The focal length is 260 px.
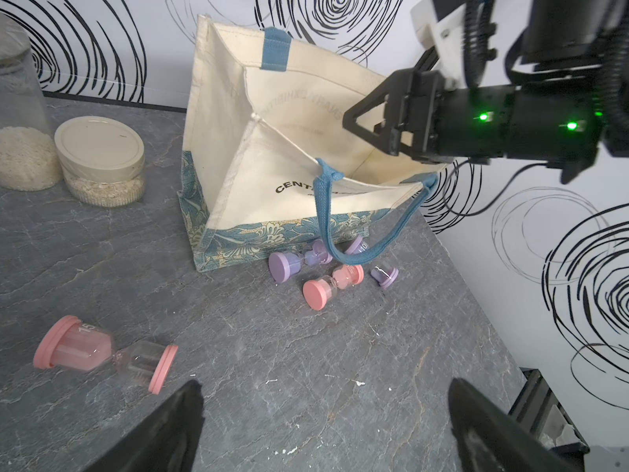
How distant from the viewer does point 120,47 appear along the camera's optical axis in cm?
42.0

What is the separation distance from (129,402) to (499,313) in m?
0.748

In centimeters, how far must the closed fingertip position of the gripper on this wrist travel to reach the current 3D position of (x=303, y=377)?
28.7

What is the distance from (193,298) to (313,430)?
0.215 metres

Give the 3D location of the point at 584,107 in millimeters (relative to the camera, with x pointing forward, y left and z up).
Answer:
(176, -187, 83)

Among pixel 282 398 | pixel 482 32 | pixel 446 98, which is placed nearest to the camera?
pixel 482 32

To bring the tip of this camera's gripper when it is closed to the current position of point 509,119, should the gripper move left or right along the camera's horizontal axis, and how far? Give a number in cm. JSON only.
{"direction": "right", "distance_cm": 15.1}

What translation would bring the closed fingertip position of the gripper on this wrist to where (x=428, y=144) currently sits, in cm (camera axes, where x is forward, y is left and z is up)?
(14.0, -9.9, 12.8)

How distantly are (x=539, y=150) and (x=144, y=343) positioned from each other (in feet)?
1.276

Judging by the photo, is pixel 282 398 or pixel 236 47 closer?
pixel 236 47

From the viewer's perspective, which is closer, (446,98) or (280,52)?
(446,98)

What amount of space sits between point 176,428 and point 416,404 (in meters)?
0.432

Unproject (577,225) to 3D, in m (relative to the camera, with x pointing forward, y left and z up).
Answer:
(0.506, -0.527, 0.019)

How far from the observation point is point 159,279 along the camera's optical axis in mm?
334

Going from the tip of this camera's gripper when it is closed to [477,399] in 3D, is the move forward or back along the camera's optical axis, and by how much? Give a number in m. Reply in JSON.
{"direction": "back", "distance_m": 0.018}

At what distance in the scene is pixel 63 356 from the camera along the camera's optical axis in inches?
9.44

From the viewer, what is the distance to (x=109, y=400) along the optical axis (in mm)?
261

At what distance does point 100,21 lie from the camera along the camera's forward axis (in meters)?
0.388

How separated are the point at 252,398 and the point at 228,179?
238mm

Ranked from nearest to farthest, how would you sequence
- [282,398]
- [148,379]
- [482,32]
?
[482,32], [148,379], [282,398]

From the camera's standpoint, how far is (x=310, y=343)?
37.9 cm

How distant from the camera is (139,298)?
31.4cm

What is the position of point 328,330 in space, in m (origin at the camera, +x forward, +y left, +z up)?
(0.402, -0.023, -0.136)

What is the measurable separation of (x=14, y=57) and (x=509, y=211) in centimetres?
79.7

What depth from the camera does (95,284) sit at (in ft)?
0.993

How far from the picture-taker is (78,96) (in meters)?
0.432

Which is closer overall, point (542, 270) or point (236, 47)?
point (236, 47)
